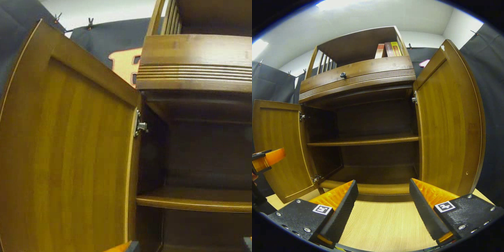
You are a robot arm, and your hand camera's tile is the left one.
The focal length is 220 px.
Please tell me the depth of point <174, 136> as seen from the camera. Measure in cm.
74.8 centimetres
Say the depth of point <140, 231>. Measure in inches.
18.5 inches
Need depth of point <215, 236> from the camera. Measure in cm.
62.8 centimetres
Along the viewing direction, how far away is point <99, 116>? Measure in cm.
31.2 centimetres
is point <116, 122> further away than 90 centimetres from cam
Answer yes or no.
no
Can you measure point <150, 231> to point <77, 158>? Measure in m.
0.439 metres
